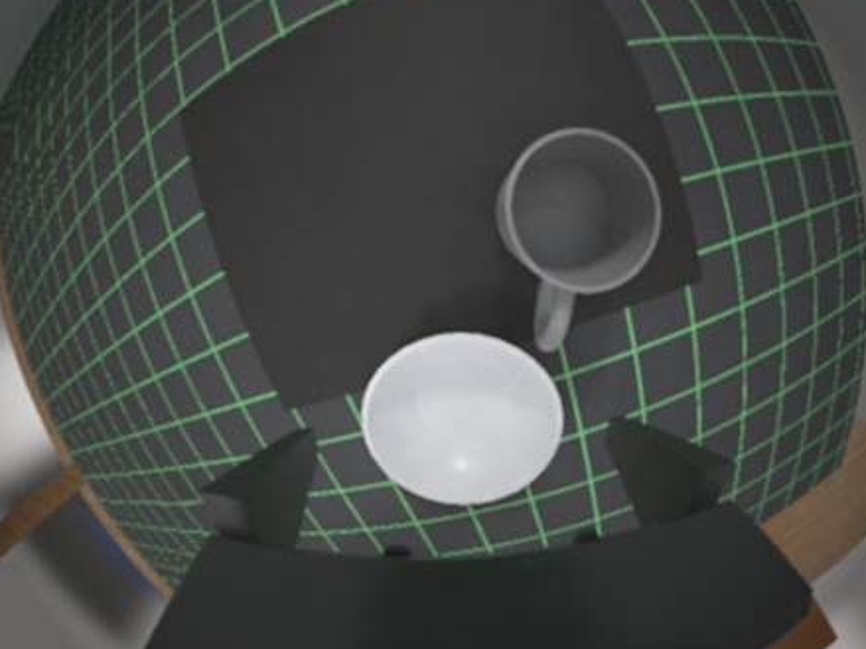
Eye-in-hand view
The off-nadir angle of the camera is 17 degrees.
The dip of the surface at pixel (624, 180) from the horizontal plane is 90 degrees.
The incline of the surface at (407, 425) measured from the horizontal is 41 degrees.
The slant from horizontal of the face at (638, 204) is 90 degrees.
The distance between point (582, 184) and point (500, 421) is 17 centimeters.
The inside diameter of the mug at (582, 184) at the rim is 7 centimeters.
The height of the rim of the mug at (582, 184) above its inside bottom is 6 centimeters.
